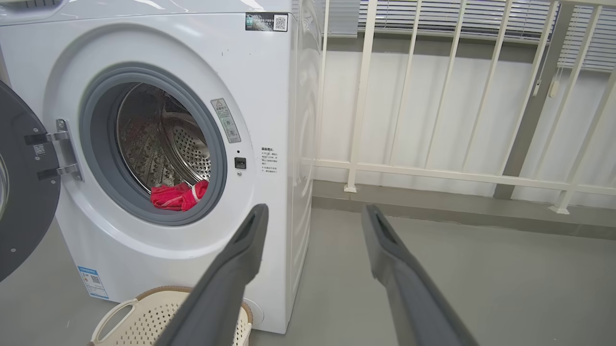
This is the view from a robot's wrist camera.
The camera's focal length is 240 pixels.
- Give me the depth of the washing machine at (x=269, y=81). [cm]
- 37.0 cm.
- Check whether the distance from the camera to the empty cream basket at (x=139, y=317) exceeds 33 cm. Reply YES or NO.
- YES.
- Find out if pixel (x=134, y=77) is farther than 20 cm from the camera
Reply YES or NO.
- YES.
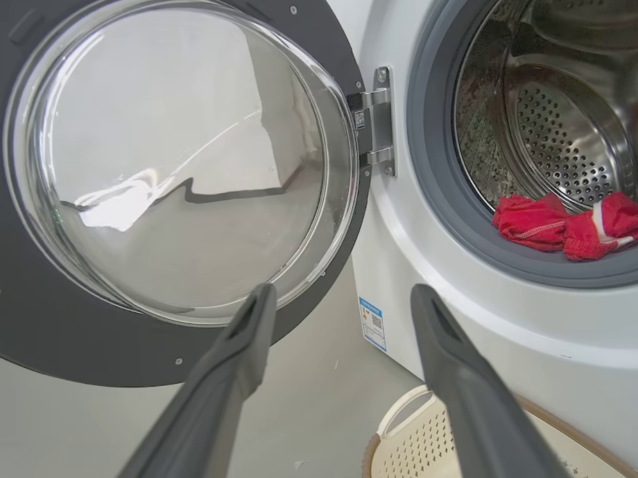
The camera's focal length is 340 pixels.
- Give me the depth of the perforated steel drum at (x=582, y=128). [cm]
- 54.0 cm.
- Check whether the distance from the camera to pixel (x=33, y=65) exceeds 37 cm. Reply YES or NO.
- NO.
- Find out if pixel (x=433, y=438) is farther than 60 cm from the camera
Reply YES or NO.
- NO.
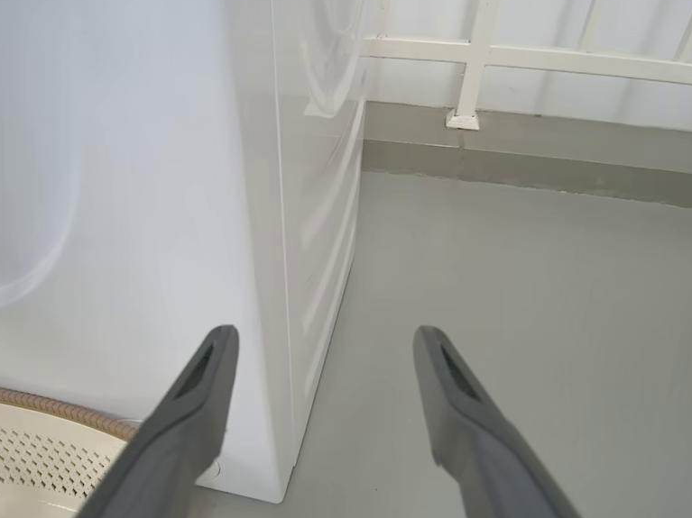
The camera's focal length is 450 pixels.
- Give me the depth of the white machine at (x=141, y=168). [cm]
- 18.0 cm.
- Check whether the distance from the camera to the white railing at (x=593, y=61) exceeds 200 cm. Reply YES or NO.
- NO.
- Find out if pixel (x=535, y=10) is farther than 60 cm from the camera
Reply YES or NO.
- YES.
